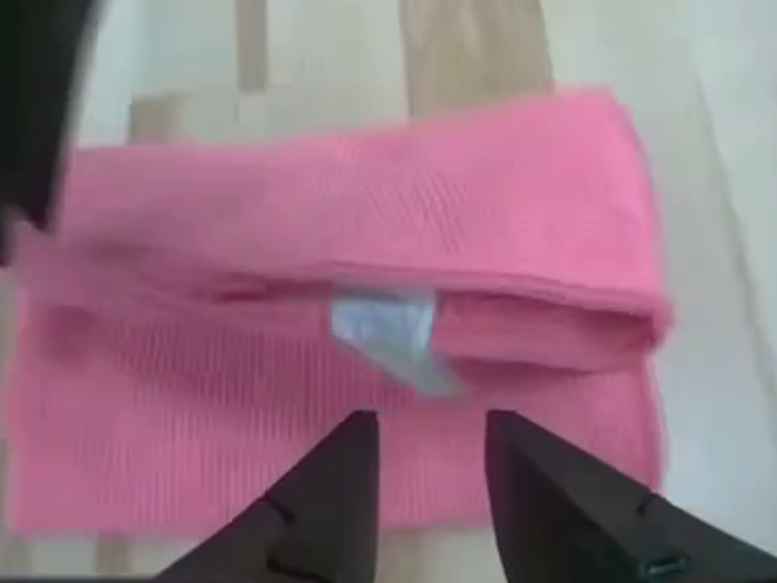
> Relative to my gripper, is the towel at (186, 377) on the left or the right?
Left.
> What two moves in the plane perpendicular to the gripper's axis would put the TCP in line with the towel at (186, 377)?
58 mm left; 22 mm down.
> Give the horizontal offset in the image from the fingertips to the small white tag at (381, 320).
8 mm left.
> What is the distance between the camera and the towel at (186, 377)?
Around 178 mm.
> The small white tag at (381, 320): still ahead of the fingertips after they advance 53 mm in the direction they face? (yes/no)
No.
